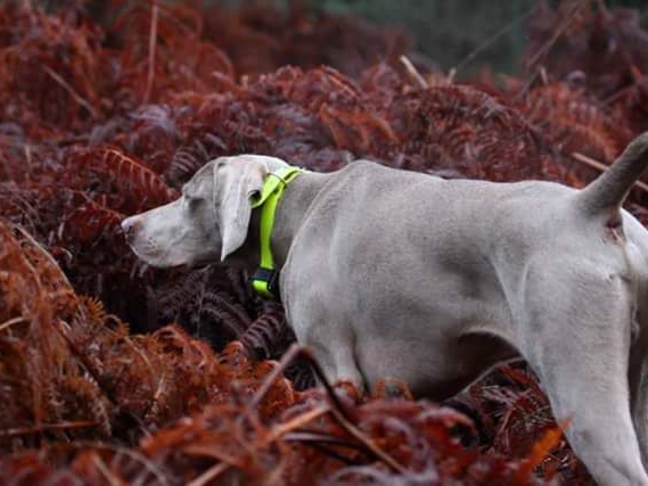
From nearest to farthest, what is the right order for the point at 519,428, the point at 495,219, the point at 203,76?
1. the point at 495,219
2. the point at 519,428
3. the point at 203,76

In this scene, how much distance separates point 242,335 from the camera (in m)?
8.58

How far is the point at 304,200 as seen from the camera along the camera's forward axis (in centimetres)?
803

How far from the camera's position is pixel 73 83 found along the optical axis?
13.7 m

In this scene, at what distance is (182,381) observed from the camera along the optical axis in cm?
650

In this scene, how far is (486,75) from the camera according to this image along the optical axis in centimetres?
1865

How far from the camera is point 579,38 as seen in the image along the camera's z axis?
52.2ft

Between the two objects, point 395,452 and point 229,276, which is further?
point 229,276

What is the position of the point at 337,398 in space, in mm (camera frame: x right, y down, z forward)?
(32, 364, 5183)

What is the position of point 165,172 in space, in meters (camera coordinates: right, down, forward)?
(-0.72, -0.32, 10.15)

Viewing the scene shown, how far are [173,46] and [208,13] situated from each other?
540cm

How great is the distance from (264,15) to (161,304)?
13.2 meters

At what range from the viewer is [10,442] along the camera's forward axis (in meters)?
5.70

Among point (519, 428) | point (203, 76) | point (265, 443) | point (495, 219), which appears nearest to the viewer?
point (265, 443)

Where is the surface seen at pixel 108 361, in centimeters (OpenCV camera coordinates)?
(-64, 35, 655)

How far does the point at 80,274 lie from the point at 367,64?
10836mm

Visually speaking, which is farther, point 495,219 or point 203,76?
point 203,76

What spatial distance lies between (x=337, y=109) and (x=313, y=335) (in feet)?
11.4

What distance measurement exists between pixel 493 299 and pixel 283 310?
267cm

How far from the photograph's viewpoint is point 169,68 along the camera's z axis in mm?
14741

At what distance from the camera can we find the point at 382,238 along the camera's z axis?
7131mm

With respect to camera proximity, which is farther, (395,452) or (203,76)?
(203,76)

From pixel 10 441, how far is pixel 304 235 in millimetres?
2156
